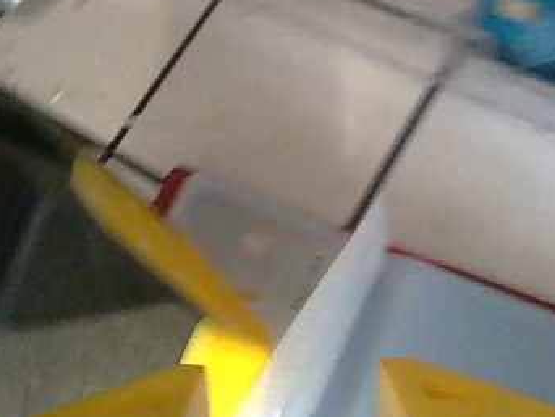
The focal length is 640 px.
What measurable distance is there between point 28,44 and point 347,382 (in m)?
0.20

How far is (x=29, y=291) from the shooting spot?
0.10m

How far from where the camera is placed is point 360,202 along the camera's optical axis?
0.703ft

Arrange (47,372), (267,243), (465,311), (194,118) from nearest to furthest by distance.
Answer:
(47,372) → (465,311) → (267,243) → (194,118)

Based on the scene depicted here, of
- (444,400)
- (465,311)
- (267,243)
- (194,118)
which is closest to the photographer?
(444,400)

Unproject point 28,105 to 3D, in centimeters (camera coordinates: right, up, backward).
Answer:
(-10.6, 4.4, -26.9)

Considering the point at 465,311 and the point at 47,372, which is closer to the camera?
the point at 47,372

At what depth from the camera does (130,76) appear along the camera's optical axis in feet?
0.85

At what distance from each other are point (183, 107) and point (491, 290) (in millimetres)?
130

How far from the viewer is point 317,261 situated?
20.7cm

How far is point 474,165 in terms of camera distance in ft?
0.68

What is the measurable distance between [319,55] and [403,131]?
1.80 inches

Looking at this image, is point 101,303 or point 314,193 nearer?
point 101,303

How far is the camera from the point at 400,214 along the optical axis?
0.21m

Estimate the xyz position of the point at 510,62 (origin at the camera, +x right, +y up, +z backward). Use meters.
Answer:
(0.077, 0.049, -0.209)

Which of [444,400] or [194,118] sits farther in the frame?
[194,118]

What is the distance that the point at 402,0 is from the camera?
0.23 meters

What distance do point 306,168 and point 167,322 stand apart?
121 mm

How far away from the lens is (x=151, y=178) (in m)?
0.24

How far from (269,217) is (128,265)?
4.52 inches

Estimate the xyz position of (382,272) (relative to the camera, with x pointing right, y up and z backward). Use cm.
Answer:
(3.3, -2.0, -20.3)

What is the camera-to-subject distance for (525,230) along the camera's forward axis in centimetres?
19.7

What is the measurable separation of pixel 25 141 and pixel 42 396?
1.91 inches
